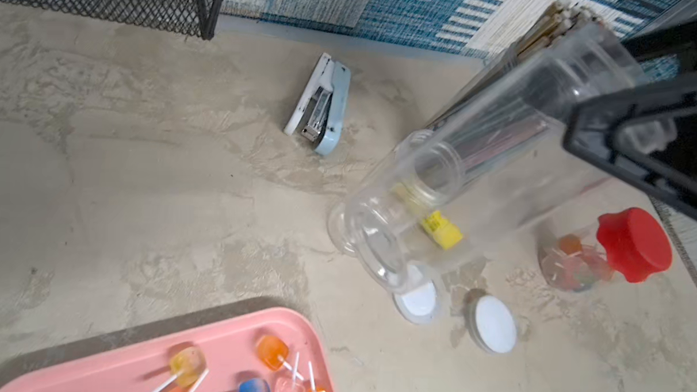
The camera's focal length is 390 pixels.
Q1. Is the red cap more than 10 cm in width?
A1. No.

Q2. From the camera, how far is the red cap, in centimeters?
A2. Approx. 38.4 cm.

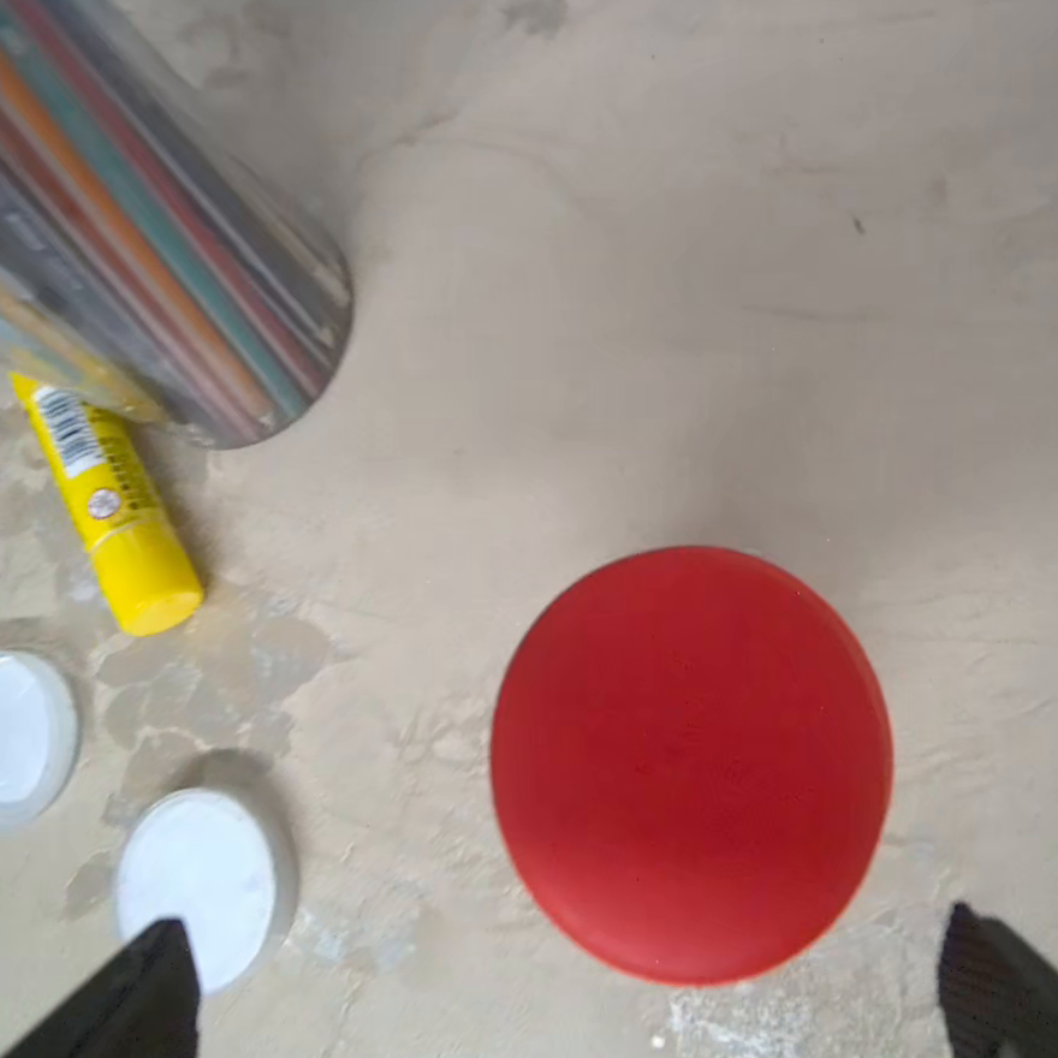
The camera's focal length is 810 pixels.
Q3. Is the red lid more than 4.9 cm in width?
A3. Yes.

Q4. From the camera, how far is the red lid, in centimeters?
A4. Approx. 13.6 cm.

